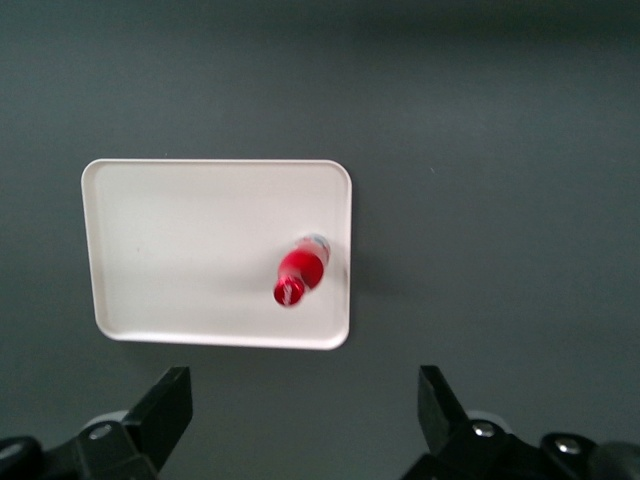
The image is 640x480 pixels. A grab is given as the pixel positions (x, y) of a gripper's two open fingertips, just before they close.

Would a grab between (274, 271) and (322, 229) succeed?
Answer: No

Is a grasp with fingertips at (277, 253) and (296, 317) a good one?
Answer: Yes

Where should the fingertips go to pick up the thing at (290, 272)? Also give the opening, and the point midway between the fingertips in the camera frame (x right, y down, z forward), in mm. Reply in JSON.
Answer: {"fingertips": [[270, 260], [321, 295]], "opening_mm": 63, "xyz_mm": [-29, 38, 393]}

